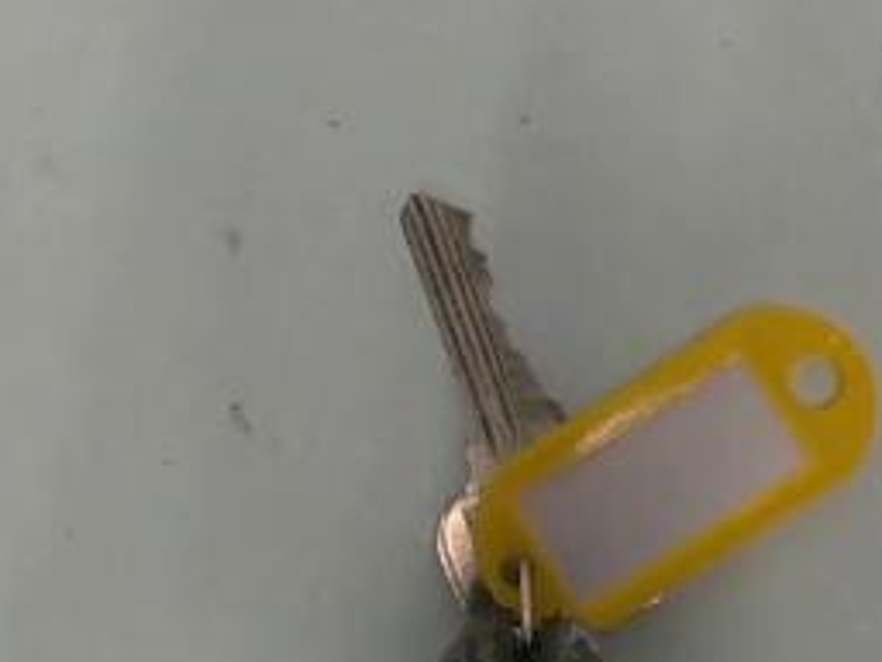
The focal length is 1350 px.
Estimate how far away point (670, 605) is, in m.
0.15
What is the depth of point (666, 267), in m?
0.15
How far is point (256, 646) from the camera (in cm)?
15.7
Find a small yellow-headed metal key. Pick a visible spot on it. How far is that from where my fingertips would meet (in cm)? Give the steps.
Where the fingertips would meet: at (525, 656), depth ~ 14.9 cm
Small yellow-headed metal key: at (745, 425), depth ~ 15.2 cm
Forward = object depth - fingertip depth = 15.2 - 14.9 = 0.3 cm
Right of the fingertips ~ 2.5 cm
Down from the fingertips ~ -2.6 cm
Straight-line distance = sqrt(forward**2 + right**2 + down**2) = sqrt(0.3**2 + 2.5**2 + (-2.6)**2) = 3.6 cm
